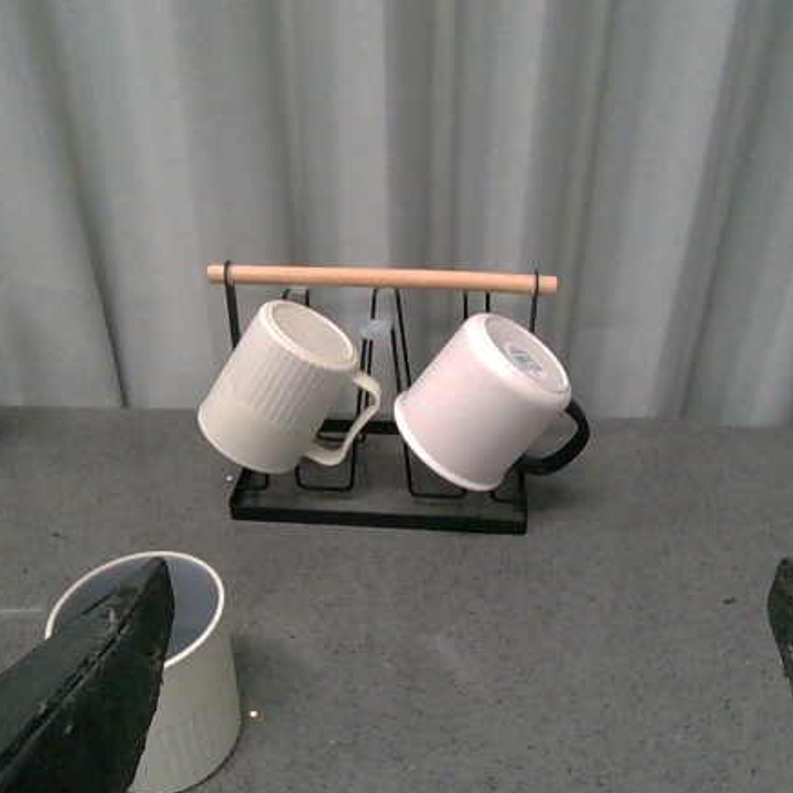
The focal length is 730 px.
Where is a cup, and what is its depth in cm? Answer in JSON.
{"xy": [290, 370], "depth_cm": 46.1}
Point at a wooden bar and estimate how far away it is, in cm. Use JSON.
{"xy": [306, 277], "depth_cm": 52.1}
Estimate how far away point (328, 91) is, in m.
0.567
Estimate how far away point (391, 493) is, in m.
0.575
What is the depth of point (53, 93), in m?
0.562
